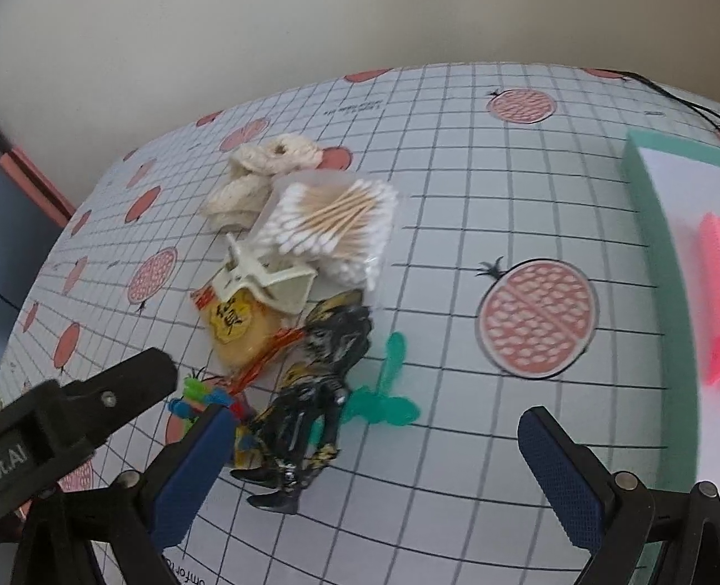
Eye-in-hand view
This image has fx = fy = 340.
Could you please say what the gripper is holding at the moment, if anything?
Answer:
Nothing; it is empty
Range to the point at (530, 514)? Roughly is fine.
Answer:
Close to 0.11 meters.
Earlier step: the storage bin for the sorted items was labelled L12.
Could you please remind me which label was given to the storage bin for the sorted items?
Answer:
The storage bin was labelled L12.
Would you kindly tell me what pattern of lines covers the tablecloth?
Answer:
A grid of dark lines
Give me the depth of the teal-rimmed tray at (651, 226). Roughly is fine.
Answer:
Close to 0.14 meters.
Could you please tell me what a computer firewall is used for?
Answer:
Blocking unwanted network traffic
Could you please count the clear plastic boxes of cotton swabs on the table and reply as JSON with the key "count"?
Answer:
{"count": 1}
